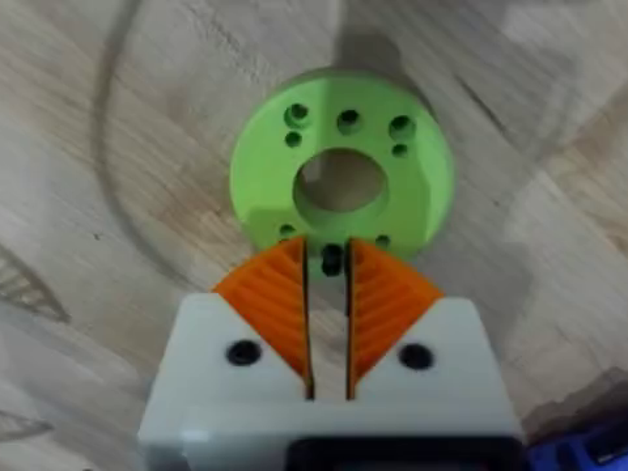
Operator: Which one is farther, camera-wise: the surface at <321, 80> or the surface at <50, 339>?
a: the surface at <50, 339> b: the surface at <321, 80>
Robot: a
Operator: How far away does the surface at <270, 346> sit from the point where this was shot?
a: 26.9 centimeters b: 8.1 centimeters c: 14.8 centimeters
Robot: c
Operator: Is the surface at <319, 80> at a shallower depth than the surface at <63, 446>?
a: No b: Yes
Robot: b
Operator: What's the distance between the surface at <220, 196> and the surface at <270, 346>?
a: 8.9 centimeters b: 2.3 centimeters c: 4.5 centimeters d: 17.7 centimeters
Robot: a
